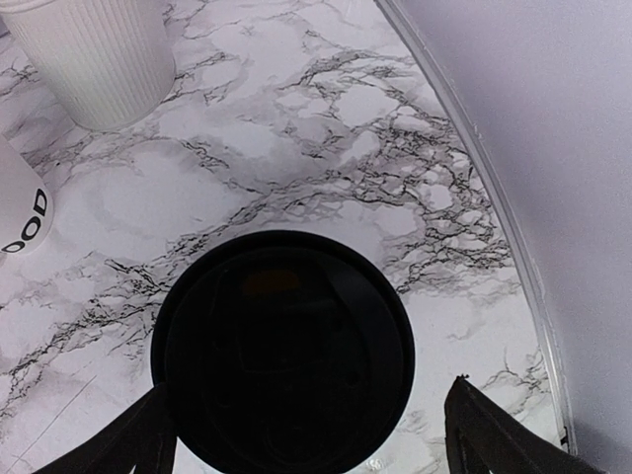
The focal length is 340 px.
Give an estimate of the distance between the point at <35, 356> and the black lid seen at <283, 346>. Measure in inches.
approx. 8.6 in
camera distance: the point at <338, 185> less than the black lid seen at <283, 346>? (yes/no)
no
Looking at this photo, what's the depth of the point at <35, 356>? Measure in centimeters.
approx. 18.2 cm
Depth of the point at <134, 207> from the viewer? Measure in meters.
approx. 0.222 m
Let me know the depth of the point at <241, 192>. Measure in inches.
approx. 9.2 in
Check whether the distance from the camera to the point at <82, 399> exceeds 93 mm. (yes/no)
yes
